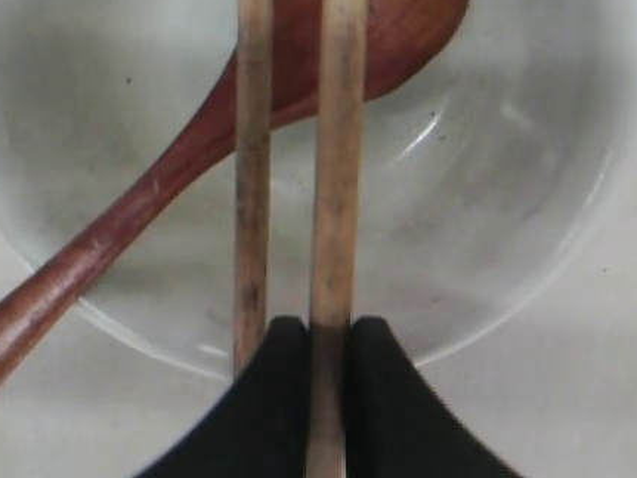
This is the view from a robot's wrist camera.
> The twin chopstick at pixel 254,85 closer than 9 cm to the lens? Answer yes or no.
no
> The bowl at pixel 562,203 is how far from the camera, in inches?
Maybe 5.4 in.
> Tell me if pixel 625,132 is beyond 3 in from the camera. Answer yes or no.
yes
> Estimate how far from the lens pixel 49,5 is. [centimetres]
Its depth is about 14.7 cm.
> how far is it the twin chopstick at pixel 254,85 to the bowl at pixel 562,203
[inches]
About 2.4 in.
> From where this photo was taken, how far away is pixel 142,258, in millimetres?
Close to 156 mm.
